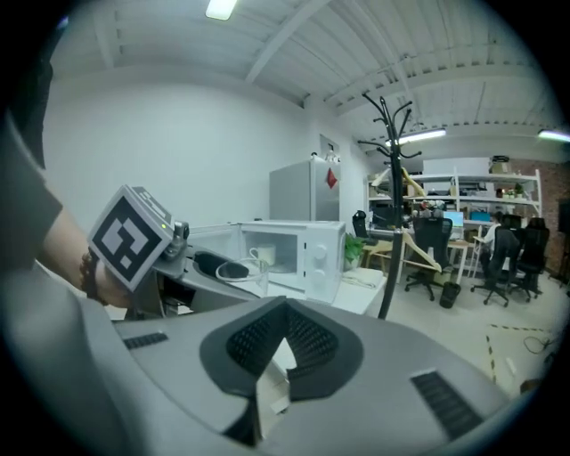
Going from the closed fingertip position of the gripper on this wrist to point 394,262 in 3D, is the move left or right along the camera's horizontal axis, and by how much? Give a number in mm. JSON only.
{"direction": "right", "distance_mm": 573}

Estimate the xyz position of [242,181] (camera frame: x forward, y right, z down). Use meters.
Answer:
(1.246, -0.408, -0.432)

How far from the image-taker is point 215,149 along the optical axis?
1064 mm

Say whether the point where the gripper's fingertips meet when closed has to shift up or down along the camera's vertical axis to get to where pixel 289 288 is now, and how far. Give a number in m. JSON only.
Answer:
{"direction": "down", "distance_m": 0.190}

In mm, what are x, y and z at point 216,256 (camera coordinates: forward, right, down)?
(191, -104, 47)

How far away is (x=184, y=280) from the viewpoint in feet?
0.340

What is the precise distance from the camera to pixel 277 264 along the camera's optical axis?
0.611 m

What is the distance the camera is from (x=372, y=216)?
264.2 centimetres

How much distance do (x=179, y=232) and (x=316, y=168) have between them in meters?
1.014

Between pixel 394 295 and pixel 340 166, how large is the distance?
194.7cm

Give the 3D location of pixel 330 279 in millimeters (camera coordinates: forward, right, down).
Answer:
(368, 136, 158)

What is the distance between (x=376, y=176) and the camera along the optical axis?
2601 mm

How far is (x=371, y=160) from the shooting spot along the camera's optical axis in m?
3.079

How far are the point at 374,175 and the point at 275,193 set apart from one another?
2666mm

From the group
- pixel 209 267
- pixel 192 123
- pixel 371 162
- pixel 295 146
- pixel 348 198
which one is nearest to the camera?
pixel 209 267

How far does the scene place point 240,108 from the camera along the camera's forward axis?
1.143 meters

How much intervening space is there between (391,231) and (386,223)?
316 millimetres

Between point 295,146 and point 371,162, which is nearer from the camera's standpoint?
point 295,146

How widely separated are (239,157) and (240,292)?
4.462 feet

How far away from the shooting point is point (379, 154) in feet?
9.357

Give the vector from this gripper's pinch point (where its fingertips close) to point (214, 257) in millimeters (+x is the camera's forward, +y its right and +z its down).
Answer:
(81, -100, -4)

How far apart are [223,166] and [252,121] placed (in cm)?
64.8

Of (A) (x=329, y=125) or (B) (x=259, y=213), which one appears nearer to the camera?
(B) (x=259, y=213)

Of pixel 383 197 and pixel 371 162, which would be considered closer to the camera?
pixel 383 197

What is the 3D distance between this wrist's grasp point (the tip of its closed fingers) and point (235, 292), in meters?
0.053

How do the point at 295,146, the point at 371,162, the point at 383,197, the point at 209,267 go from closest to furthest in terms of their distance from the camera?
1. the point at 209,267
2. the point at 295,146
3. the point at 383,197
4. the point at 371,162

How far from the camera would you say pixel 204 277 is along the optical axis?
0.122 m
